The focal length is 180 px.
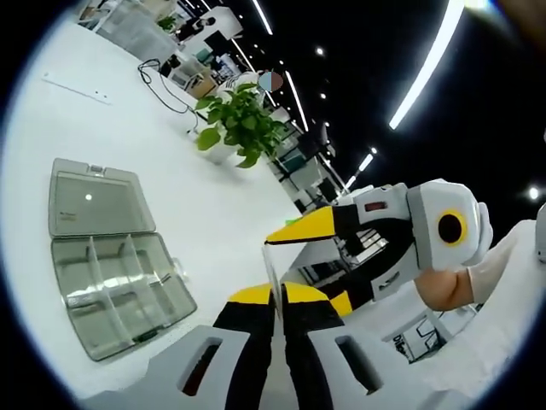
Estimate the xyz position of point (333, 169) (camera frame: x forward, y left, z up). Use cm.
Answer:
(557.2, -181.3, 110.3)

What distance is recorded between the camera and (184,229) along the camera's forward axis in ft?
1.03

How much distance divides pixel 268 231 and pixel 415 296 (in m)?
2.12

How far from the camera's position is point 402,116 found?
1.90 m

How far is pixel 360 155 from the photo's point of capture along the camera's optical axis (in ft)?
15.20

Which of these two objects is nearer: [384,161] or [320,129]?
[320,129]

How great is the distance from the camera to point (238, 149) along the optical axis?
0.71 m

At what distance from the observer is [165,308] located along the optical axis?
0.15m

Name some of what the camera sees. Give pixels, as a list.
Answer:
- thin clear divider (271, 266)

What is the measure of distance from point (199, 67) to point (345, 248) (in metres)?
4.07

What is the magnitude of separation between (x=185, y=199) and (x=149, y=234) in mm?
193

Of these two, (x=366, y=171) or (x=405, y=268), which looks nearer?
(x=405, y=268)

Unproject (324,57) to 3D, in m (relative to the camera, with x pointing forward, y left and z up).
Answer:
(2.821, -1.017, 3.130)

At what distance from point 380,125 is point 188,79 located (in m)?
3.72

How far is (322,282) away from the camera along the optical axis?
110.57 inches

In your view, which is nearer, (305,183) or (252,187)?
(252,187)

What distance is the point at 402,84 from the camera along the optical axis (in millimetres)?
1863

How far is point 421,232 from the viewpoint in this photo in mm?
116
